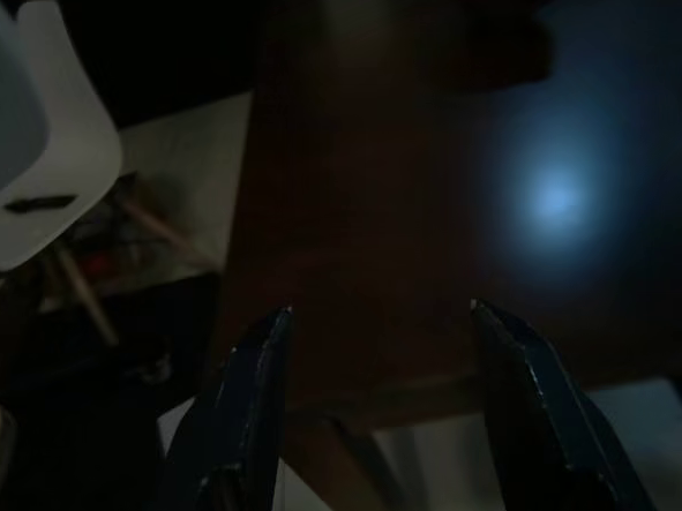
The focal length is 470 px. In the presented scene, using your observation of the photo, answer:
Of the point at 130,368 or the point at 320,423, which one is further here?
the point at 130,368

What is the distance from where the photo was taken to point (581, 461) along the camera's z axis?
6.6 centimetres

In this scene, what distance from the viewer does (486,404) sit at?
0.101 m

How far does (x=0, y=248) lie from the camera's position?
0.903 m

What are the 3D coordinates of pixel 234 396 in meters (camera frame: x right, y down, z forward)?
(-0.017, 0.023, 0.076)

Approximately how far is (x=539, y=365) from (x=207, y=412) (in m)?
0.056

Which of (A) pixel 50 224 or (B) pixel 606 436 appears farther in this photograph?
(A) pixel 50 224

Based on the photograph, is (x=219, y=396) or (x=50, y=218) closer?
(x=219, y=396)

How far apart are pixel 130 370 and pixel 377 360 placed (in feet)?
3.054

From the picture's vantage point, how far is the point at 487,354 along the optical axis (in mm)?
99

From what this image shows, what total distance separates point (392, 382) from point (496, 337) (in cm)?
11.5

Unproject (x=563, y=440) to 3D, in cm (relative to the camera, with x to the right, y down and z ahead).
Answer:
(3.3, 2.7, 6.9)

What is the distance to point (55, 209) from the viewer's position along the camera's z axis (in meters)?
0.969

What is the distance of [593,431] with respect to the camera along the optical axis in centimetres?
7.0

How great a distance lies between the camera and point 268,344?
90 mm

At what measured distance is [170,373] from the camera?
1.029 metres
